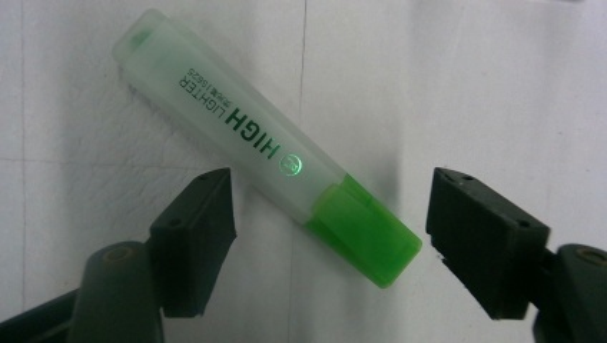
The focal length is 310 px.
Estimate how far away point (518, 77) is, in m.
0.126
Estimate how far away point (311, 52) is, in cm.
11.4
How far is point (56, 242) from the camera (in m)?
0.108
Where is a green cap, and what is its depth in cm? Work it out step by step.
Location: (352, 223)
Opposite edges: (342, 255), (383, 207)
Apparent size = sqrt((383 - 342)^2 + (255 - 207)^2) = 63 px
Actual size ≈ 2.2 cm
Depth = focal length * actual size / apparent size = 310 * 2.2 / 63 = 10.8 cm
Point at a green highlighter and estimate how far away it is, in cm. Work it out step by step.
Location: (173, 67)
Opposite edges: (127, 30), (407, 262)
Apparent size = sqrt((407 - 127)^2 + (262 - 30)^2) = 364 px
Actual size ≈ 12.0 cm
Depth = focal length * actual size / apparent size = 310 * 12.0 / 364 = 10.2 cm
